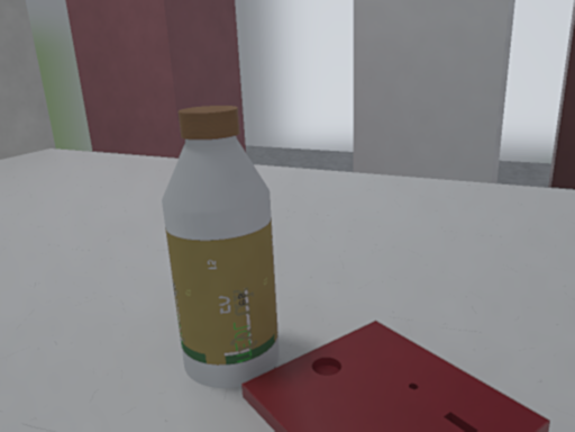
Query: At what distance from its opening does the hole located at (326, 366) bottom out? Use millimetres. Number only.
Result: 6
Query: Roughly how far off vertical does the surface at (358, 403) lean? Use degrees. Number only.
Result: 90
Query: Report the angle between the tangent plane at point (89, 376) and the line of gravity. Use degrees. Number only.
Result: 90
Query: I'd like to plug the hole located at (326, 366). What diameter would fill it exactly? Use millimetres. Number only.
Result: 17
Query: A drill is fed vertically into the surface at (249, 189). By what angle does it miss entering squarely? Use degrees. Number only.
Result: 61
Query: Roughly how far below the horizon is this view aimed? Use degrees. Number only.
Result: 19
